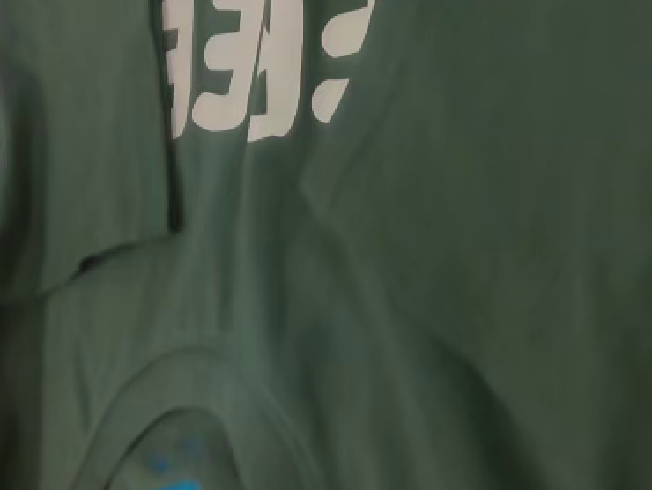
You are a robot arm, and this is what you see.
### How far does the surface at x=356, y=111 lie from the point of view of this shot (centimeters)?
Looks like 30.1 centimeters.

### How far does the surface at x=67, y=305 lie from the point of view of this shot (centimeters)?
Looks like 44.4 centimeters.

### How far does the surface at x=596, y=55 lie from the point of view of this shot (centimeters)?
Looks like 23.5 centimeters.

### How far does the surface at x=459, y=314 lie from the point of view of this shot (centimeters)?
Looks like 26.1 centimeters.

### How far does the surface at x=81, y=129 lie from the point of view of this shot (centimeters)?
Looks like 44.3 centimeters.

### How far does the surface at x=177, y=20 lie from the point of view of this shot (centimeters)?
Looks like 39.8 centimeters.

